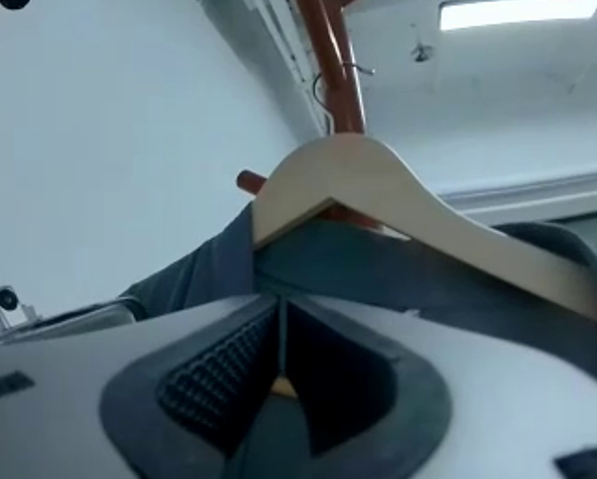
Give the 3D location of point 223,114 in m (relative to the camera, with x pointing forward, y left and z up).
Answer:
(1.253, 0.376, 0.607)

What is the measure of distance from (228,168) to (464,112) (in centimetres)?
215.4

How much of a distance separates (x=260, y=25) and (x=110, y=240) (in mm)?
1676

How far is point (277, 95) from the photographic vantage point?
72.62 inches

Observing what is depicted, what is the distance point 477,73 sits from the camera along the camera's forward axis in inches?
78.19

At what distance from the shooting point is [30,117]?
466 mm

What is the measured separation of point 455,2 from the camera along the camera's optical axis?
1042 millimetres

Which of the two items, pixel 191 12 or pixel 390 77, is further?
pixel 390 77

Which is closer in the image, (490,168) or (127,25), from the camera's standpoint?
(127,25)

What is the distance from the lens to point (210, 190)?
4.025 ft

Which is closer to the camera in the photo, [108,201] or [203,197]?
[108,201]

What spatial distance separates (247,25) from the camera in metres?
1.371

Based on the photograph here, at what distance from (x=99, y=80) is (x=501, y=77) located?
306.4 centimetres

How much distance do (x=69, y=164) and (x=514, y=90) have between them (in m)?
3.192

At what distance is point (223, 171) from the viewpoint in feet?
4.311

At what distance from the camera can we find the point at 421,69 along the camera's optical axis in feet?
6.612

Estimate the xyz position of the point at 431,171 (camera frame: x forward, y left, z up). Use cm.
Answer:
(220.6, -112.7, 52.3)
